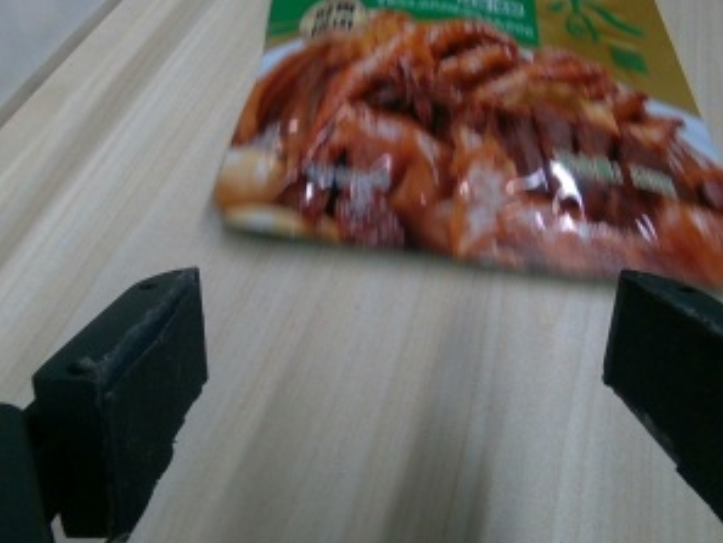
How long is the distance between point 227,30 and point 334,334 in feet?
0.416

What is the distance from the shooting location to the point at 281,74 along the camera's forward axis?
0.178 meters

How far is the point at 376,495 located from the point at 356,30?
0.154m

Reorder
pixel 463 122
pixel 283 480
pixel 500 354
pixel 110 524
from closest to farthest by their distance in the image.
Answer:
pixel 110 524 < pixel 283 480 < pixel 500 354 < pixel 463 122

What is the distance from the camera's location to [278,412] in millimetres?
131

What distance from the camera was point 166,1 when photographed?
199mm

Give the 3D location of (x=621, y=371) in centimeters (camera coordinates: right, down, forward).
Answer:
(4.7, 1.8, 9.4)

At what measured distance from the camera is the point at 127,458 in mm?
67

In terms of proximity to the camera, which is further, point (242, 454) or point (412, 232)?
point (412, 232)

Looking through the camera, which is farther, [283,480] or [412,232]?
[412,232]

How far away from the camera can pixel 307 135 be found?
16.4 cm

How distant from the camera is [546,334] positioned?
0.149m

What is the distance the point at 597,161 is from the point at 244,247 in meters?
0.117

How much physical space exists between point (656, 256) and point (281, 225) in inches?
4.46

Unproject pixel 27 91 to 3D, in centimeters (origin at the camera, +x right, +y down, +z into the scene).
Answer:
(-10.7, -5.8, 16.7)

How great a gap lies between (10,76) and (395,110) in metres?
0.118

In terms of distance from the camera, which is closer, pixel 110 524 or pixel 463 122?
pixel 110 524

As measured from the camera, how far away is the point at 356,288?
0.149 meters

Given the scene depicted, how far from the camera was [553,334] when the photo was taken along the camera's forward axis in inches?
5.88

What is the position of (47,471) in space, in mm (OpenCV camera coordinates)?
(-38, 24, 63)

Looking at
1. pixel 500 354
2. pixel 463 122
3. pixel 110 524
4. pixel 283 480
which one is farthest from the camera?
pixel 463 122

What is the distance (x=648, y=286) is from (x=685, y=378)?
0.053ft

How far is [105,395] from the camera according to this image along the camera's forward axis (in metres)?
0.062
